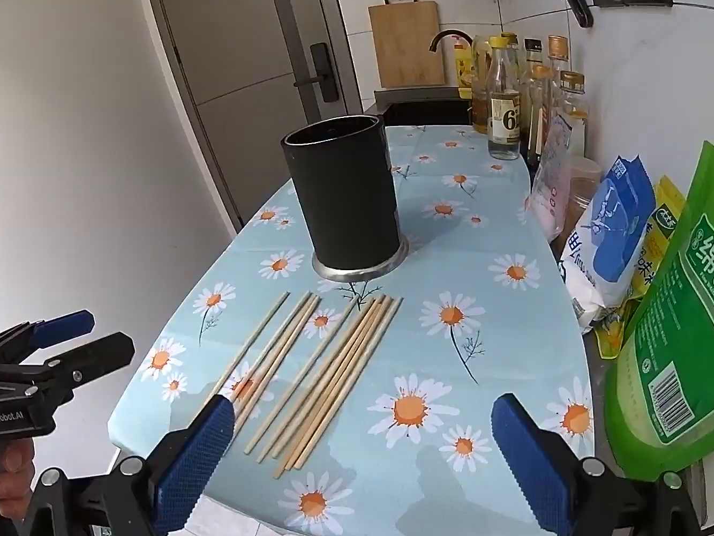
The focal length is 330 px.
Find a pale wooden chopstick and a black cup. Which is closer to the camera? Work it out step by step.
Pale wooden chopstick: at (321, 349), depth: about 31.1 cm
Black cup: at (338, 159), depth: about 27.9 cm
Depths: 27.9 < 31.1
Answer: black cup
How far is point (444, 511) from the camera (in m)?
0.189
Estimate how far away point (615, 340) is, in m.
0.235
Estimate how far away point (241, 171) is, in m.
1.603
